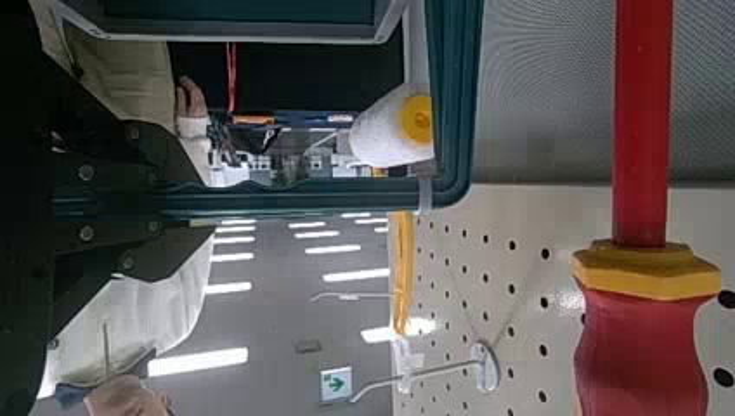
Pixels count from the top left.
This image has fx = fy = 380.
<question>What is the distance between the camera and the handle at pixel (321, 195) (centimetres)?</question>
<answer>Roughly 11.6 cm from the viewpoint.</answer>
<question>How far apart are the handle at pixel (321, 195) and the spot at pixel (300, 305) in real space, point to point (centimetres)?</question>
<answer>Approximately 362.4 cm.</answer>
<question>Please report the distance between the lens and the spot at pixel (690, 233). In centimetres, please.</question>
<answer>14.2 cm, roughly.</answer>
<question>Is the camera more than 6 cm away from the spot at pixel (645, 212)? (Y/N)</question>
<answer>Y</answer>
